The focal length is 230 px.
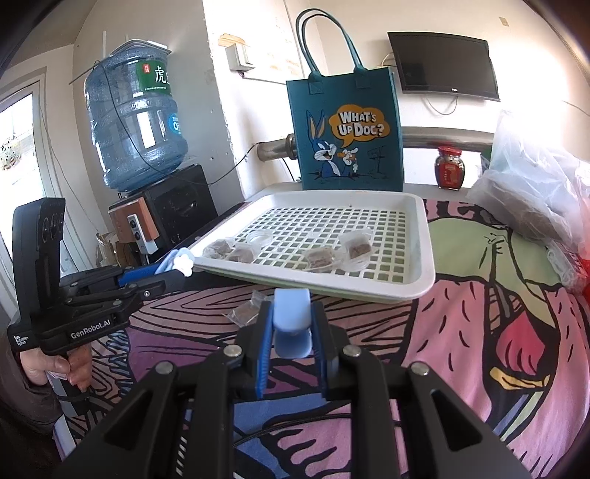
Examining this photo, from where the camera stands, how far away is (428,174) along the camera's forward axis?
1323mm

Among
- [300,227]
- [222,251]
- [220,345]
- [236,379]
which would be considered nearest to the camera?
[236,379]

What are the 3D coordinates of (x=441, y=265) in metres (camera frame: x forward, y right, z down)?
(0.229, 0.180, 0.020)

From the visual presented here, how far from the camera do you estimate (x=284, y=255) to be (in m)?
0.295

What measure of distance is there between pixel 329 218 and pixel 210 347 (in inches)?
10.45

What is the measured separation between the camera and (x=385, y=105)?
384 millimetres

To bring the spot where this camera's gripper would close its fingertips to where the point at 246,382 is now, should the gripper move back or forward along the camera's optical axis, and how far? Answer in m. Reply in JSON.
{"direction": "back", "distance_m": 0.062}

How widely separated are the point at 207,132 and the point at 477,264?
0.685 metres

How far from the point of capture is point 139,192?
1.403ft

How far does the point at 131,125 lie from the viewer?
1.189 ft

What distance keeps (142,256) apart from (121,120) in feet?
1.255

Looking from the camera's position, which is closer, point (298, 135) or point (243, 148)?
point (298, 135)

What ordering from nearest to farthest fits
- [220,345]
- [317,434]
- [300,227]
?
[317,434] → [220,345] → [300,227]

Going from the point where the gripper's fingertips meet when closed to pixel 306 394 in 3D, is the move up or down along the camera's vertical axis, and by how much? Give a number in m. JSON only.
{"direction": "down", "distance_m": 0.071}

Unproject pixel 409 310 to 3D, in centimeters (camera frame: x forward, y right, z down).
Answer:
(18.7, 11.1, 5.8)

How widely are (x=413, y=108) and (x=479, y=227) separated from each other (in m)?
1.378

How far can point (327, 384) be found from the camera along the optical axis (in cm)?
6.8

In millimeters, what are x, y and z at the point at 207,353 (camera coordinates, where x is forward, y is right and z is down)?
(187, -81, 100)

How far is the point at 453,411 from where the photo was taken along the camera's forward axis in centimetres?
4.3

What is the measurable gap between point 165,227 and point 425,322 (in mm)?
532

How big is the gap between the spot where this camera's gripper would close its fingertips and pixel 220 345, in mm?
112

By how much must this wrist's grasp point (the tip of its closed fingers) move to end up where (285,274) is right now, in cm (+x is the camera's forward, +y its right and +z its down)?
(8.4, -0.8, -1.2)

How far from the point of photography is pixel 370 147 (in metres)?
0.456

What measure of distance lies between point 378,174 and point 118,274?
51.3 cm

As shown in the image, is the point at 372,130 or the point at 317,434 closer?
the point at 317,434

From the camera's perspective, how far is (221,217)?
0.502 meters
